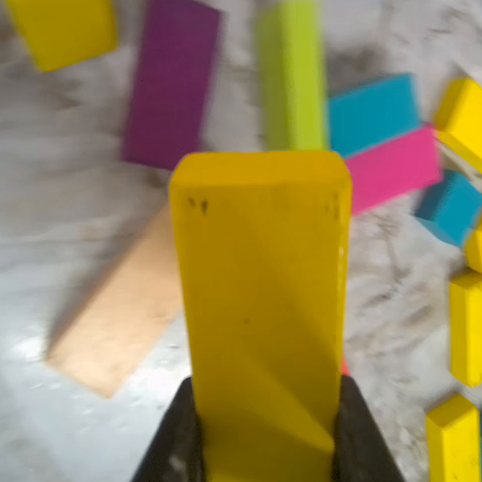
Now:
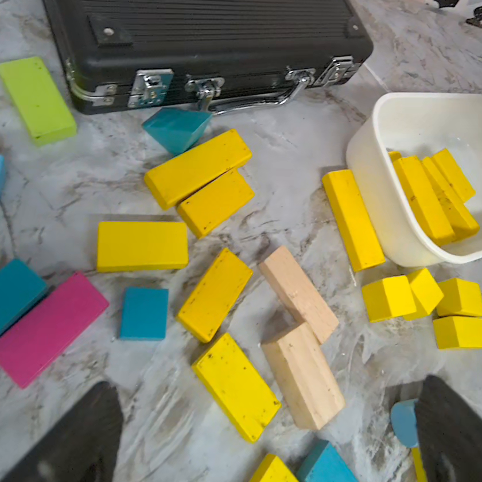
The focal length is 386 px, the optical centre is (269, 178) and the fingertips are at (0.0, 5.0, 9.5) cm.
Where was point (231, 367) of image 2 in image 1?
out of view
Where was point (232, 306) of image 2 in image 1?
out of view
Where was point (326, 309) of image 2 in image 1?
out of view
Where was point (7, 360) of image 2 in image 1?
[356, 178]
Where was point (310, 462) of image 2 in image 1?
out of view
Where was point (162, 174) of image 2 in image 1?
out of view
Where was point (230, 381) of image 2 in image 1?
out of view
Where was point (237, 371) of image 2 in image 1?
out of view
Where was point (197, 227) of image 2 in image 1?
out of view
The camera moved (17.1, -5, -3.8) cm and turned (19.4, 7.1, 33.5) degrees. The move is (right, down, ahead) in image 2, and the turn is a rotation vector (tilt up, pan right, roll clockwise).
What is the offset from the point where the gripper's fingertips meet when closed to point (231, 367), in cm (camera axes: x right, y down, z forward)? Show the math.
In image 1: out of view, so can't triangulate
Estimated depth ≈ 26.0 cm
Right of the camera ≈ -2.5 cm
Down from the camera ≈ 11.9 cm
Offset = (right, down, depth) - fingertips = (-2.5, 11.9, 26.0) - (0.0, 5.0, 9.5) = (-2.5, 6.9, 16.5) cm
Would closing now pinch that exact spot? no
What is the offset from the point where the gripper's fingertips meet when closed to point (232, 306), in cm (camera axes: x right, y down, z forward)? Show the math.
In image 1: out of view, so can't triangulate
Estimated depth ≈ 27.9 cm
Right of the camera ≈ -2.7 cm
Down from the camera ≈ 8.7 cm
Offset = (right, down, depth) - fingertips = (-2.7, 8.7, 27.9) - (0.0, 5.0, 9.5) = (-2.7, 3.7, 18.4) cm
Would closing now pinch that exact spot? no
